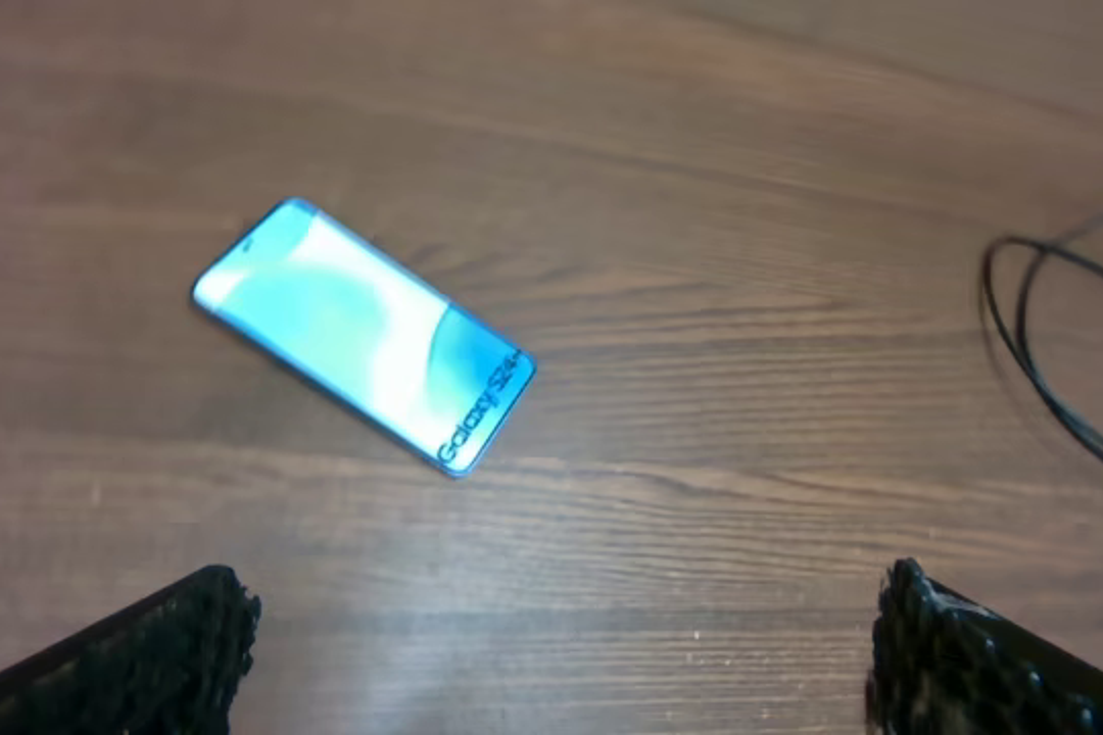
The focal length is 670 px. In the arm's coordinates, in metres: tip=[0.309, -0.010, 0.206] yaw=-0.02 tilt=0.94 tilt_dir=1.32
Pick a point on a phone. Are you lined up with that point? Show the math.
Phone: at (317, 297)
Going straight down, the gripper lands at: (414, 654)
Gap right in the image: about -0.065 m
Gap up in the image: about 0.161 m
Image right, in the arm's axes = (cos(yaw), sin(yaw)) = (cos(-0.02), sin(-0.02)) = (1.000, -0.020)
Image up, in the arm's axes = (-sin(yaw), cos(yaw)) = (0.020, 1.000)
Move = gap right * image right + gap up * image up = -0.065 * (1.000, -0.020) + 0.161 * (0.020, 1.000) = (-0.062, 0.162) m
Goal = tip + move = (0.309, -0.010) + (-0.062, 0.162) = (0.247, 0.152) m
Length of the move = sqrt((-0.062)^2 + 0.162^2) = 0.173 m
Lined up (within 0.02 m)? 0.173 >= 0.02, so no
